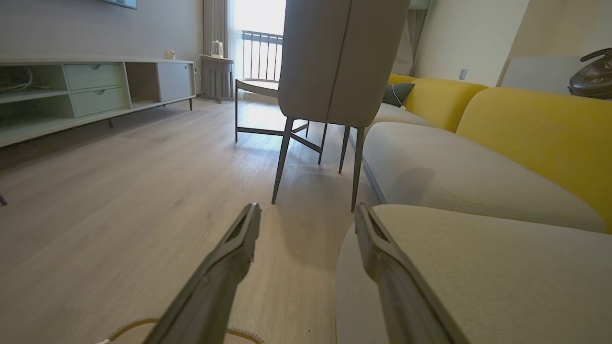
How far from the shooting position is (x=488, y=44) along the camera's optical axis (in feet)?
6.80

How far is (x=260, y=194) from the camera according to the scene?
120.3 cm

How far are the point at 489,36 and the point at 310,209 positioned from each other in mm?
2356

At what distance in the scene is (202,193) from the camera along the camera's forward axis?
115.2 cm

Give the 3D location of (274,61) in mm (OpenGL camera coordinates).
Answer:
(-509, 1856, -3987)

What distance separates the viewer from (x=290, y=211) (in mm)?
1089

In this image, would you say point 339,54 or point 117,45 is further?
point 117,45

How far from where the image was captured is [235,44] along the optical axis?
3.78 metres

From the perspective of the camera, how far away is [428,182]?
2.555ft

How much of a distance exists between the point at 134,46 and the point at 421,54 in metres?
3.65

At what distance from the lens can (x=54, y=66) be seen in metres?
1.27

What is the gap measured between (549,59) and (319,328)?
2.15 m

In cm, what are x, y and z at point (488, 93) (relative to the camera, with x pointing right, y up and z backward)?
(120.4, 50.8, -151.6)

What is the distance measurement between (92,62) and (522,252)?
217.0cm

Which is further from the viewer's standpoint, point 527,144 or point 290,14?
point 527,144

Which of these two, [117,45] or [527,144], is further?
[117,45]

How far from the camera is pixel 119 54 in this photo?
7.059 ft

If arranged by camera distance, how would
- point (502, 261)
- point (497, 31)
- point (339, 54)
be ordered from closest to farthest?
point (502, 261) → point (339, 54) → point (497, 31)

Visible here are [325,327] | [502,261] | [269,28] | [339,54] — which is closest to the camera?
[502,261]

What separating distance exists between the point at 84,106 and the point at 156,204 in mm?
1018

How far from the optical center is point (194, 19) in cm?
338.3

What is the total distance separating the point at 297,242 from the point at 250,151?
1.06 meters

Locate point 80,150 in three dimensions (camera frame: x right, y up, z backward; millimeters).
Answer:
(-1419, 132, -1454)
